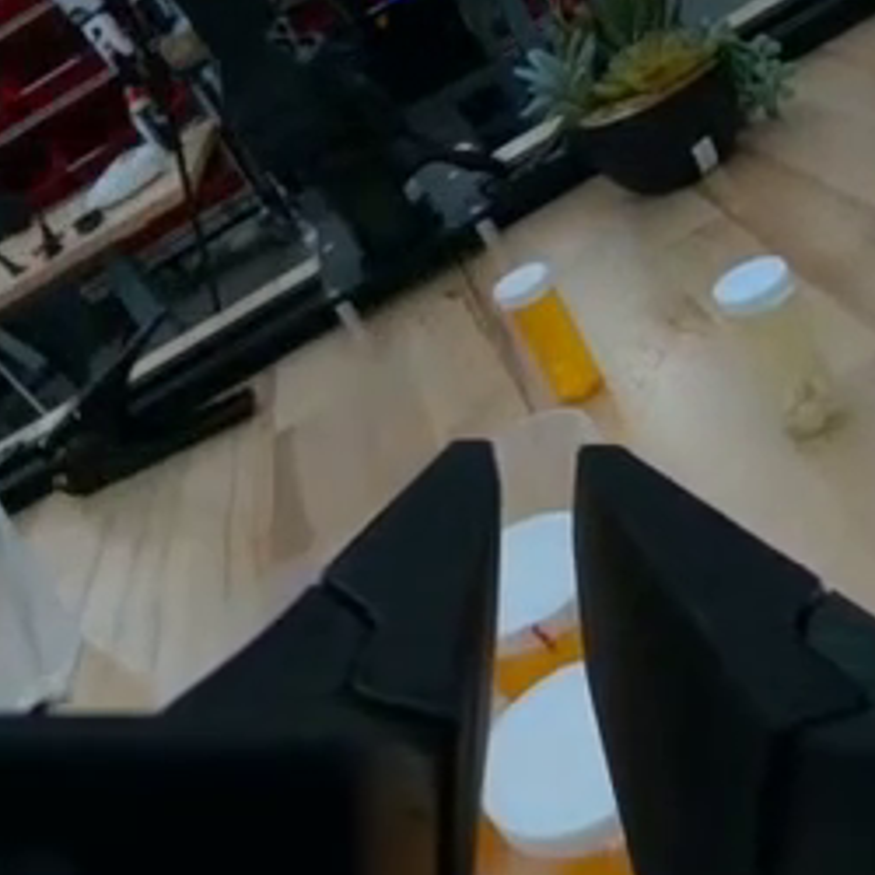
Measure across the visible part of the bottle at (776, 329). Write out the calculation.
Actual span ≈ 6.5 cm
Edges: (743, 262), (824, 425)
Span in the image = √((824 − 743)² + (425 − 262)²) = 182 px
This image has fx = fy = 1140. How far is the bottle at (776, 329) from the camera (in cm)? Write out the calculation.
Depth = focal length × actual span / span in the image = 1140 × 6.5 / 182 = 40.7 cm
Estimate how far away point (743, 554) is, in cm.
8.0
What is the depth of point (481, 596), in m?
0.078
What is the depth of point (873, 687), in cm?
6.2
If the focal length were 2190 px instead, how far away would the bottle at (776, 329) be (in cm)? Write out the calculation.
Depth = focal length × actual span / span in the image = 2190 × 6.5 / 182 = 78.2 cm
